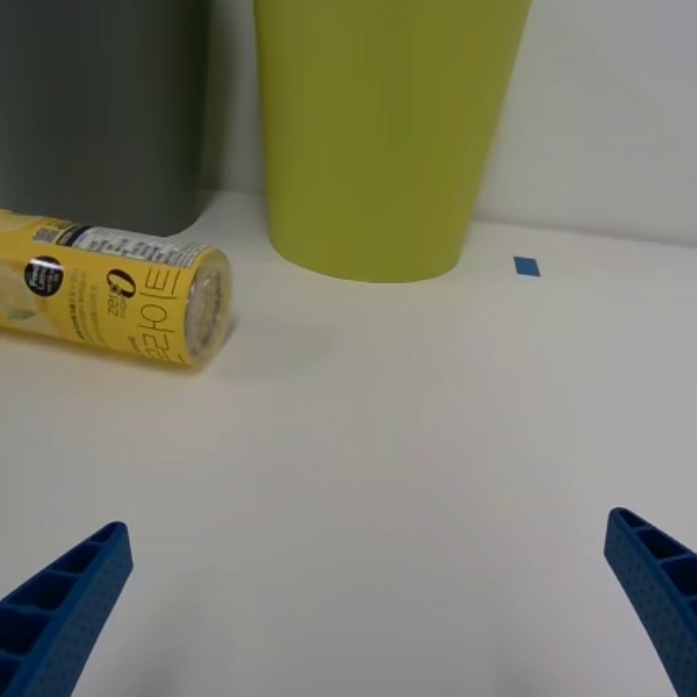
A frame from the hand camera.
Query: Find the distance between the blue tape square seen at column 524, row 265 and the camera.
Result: About 0.531 metres.
